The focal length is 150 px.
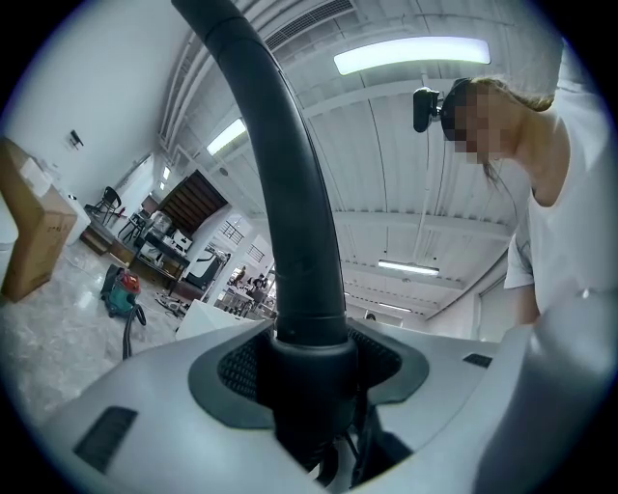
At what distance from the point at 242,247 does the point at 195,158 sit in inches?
104.58

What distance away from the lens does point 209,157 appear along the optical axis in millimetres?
2730

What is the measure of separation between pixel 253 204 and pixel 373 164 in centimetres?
312.6

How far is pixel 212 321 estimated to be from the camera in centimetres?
124.9

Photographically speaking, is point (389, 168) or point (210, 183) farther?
point (210, 183)

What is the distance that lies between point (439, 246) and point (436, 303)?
338.9cm

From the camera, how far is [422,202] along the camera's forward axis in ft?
5.578

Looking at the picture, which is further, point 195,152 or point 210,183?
point 210,183

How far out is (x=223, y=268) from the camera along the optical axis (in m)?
3.807

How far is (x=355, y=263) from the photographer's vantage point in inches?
160.37

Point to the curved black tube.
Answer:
[289, 192]

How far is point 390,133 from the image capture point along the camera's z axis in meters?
1.213

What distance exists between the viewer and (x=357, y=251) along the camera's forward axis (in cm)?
351.2

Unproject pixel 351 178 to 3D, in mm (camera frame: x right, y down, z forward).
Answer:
(636, -1022, 1959)

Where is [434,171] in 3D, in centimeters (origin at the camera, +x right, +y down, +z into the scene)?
(148.5, -92.2, 128.6)

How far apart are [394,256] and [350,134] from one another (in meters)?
2.617

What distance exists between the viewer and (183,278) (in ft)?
9.794
